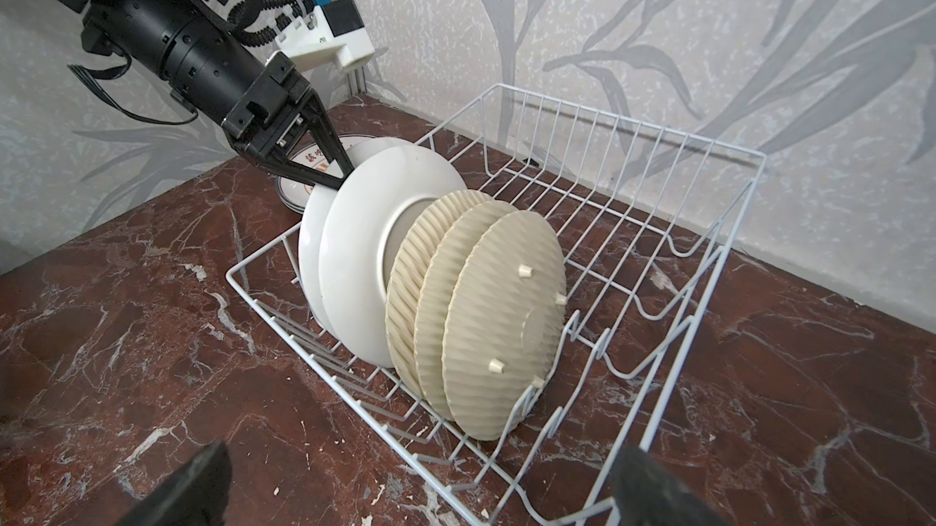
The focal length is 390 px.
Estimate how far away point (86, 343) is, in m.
0.455
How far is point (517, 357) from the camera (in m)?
0.302
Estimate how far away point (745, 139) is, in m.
0.450
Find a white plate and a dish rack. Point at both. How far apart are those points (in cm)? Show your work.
White plate: at (393, 187), depth ≈ 33.5 cm
Dish rack: at (641, 191), depth ≈ 56.0 cm
Difference in the image plane ≈ 34.8 cm
Depth difference = 56.0 - 33.5 = 22.5 cm
Straight-line distance = sqrt(difference in the image plane^2 + depth difference^2) = sqrt(34.8^2 + 22.5^2) = 41.4 cm
